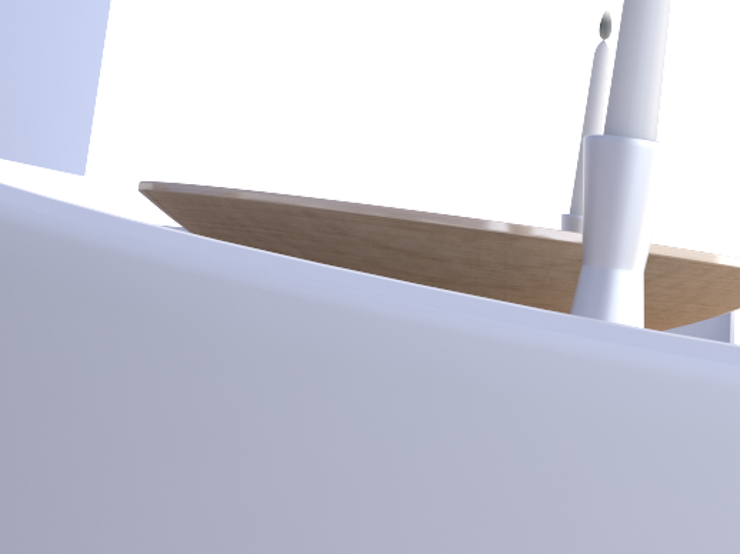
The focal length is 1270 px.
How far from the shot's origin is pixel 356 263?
776mm

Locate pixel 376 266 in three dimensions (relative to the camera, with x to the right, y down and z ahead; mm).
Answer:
(4, -7, 772)

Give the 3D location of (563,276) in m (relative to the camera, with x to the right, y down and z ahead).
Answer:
(0.11, 0.00, 0.75)

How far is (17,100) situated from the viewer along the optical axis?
10.3 feet

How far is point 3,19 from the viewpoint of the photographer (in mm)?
2990

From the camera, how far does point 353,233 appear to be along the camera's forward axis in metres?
0.74

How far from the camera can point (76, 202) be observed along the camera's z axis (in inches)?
93.4

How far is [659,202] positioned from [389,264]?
24 cm

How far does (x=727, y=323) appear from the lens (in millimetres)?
1620

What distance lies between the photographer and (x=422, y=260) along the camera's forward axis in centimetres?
75

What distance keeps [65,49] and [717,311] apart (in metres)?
2.80

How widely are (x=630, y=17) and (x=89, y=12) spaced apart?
313 centimetres

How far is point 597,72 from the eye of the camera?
1.31 m

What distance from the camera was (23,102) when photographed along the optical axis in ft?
10.4

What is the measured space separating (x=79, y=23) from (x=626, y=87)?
10.1ft

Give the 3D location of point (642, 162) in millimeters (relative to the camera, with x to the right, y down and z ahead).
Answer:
(120, -51, 552)

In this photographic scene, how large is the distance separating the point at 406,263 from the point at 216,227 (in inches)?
5.6

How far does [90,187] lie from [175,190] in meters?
1.68
